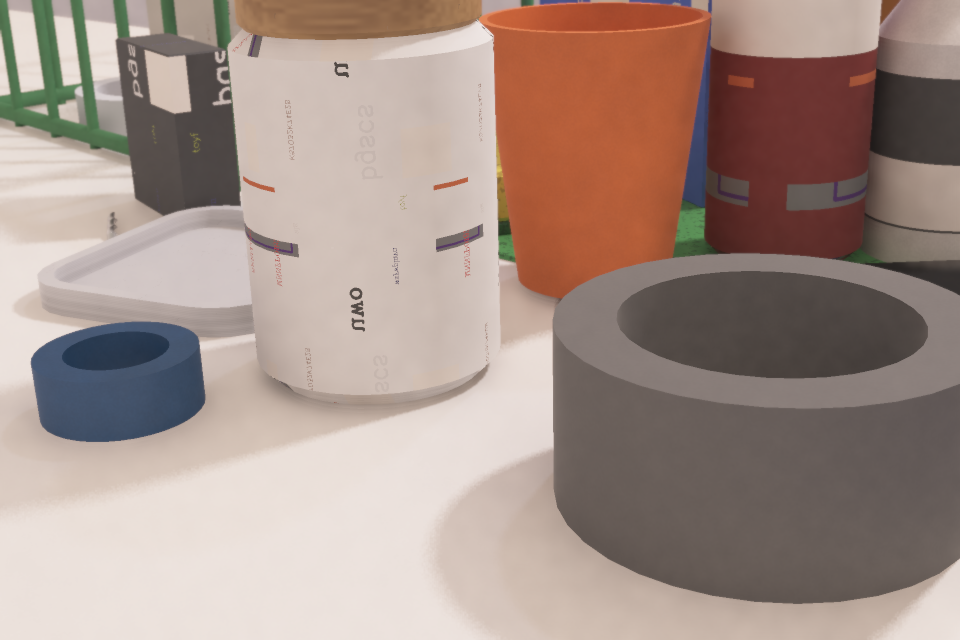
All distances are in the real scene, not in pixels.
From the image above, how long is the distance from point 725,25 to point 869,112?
64 millimetres

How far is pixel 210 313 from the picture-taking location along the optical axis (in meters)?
0.452

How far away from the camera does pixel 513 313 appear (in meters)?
0.470

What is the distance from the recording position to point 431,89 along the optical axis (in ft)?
1.194

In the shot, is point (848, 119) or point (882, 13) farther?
point (882, 13)

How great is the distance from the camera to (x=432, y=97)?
365 mm

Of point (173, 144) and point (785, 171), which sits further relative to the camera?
point (173, 144)

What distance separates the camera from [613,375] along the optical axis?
0.291 meters

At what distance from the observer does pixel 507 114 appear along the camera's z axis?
45.9 centimetres

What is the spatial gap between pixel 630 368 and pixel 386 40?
125mm

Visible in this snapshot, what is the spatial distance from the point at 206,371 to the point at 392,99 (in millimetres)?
122

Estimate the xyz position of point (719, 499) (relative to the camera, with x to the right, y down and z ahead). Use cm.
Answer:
(5.3, 4.0, 28.4)

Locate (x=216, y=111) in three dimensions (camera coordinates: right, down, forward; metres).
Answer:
(-0.117, -0.093, 0.573)

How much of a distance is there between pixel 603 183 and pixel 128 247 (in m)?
0.209

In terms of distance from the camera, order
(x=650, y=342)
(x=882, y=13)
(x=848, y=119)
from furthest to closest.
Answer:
(x=882, y=13) → (x=848, y=119) → (x=650, y=342)

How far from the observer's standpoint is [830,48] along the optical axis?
46.3cm

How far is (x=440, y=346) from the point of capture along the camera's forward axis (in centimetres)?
39.1
